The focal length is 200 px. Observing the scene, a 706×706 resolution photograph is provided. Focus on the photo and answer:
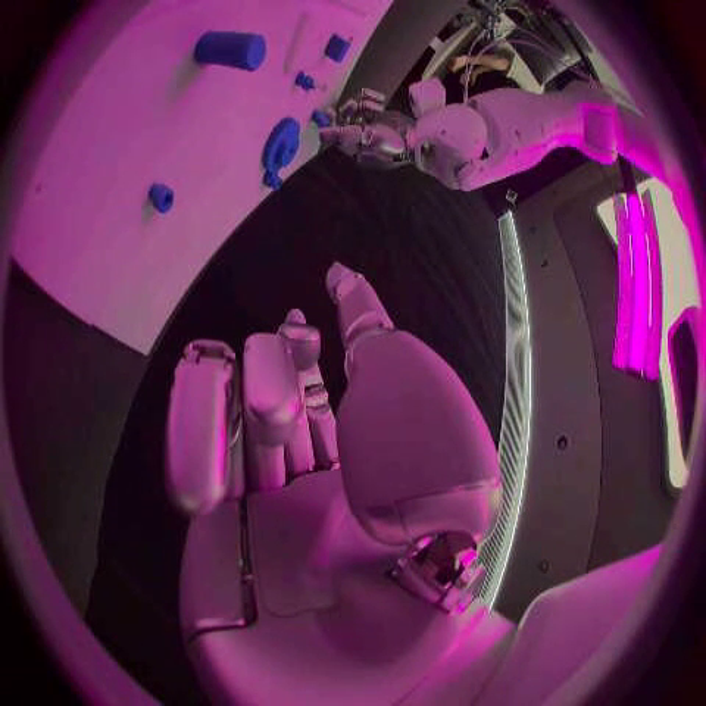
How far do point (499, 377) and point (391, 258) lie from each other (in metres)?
1.163

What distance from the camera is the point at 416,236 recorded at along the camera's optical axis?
94.7 cm

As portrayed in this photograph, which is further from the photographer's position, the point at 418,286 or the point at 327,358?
the point at 418,286

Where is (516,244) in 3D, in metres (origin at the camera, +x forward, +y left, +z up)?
(1.558, -1.850, 0.937)

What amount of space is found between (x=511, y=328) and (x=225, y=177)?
6.609 feet

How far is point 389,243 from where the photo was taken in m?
0.840

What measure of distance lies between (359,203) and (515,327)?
5.224 ft

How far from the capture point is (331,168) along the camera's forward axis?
73.6cm

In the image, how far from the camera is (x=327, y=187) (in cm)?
71.2

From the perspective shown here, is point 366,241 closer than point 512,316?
Yes

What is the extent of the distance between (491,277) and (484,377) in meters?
0.780

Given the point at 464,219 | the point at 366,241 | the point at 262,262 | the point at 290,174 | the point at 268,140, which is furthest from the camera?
the point at 464,219

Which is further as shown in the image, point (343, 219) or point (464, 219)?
point (464, 219)

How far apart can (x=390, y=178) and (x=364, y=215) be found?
0.354 m

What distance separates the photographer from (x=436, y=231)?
1045mm

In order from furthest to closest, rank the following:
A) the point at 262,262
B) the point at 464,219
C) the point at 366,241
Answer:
the point at 464,219 > the point at 366,241 > the point at 262,262

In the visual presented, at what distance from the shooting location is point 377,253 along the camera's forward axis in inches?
31.48

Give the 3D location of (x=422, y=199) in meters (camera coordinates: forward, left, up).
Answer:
(1.036, -0.465, 0.760)

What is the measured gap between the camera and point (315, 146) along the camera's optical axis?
0.960 feet

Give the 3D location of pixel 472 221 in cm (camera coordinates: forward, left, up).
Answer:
(137.5, -109.1, 91.4)

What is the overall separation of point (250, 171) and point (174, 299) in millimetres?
152

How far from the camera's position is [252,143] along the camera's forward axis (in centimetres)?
15.1

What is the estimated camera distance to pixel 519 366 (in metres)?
1.258
